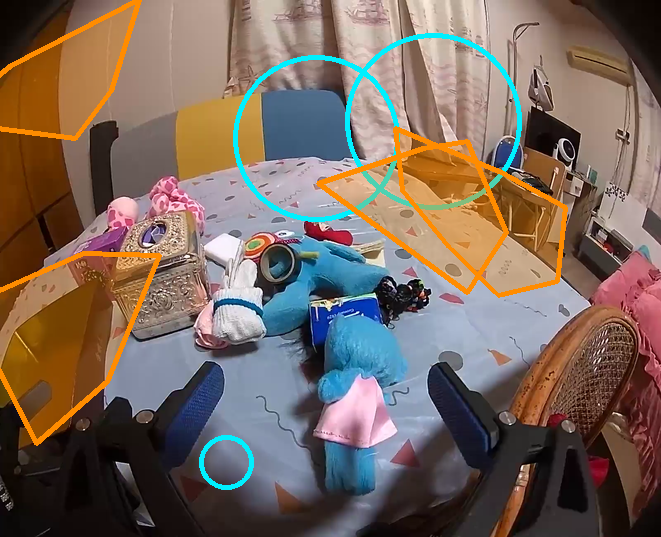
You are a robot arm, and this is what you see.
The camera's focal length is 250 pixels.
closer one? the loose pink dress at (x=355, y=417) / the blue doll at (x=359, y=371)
loose pink dress
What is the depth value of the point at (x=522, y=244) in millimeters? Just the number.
490
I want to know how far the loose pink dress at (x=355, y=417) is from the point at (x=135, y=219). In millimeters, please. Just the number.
512
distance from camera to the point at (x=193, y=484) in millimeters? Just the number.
145
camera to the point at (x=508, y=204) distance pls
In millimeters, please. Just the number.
1328
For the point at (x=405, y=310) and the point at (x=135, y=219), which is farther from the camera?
point at (x=135, y=219)
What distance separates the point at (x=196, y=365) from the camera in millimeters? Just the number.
247
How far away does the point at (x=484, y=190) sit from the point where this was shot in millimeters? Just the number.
1023
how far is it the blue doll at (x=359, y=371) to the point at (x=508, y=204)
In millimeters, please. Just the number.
1793
